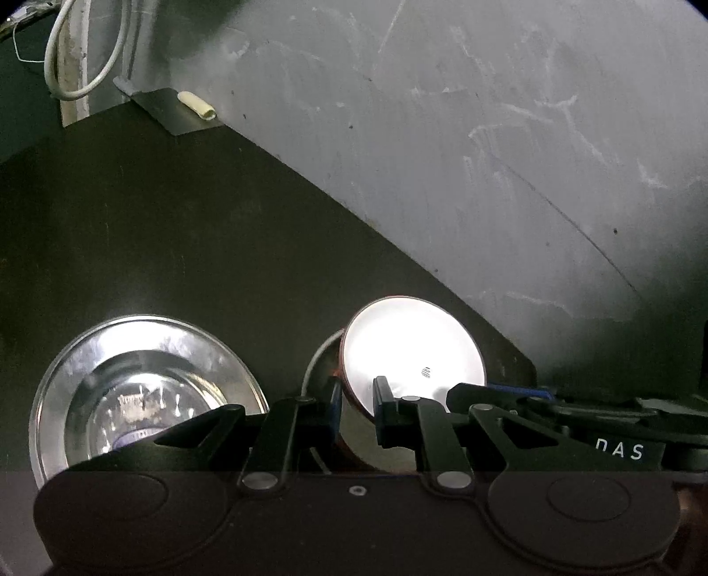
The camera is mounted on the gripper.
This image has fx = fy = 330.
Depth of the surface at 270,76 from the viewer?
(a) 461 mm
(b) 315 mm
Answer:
b
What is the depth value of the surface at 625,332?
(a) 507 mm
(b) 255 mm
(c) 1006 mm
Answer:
b
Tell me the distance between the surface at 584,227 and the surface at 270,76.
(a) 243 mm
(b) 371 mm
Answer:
b
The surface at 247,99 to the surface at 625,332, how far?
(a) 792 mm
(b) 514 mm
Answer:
b
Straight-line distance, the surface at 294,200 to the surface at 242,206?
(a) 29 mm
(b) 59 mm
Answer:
b
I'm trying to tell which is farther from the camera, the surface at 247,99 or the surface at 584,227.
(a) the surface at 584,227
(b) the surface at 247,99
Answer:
b
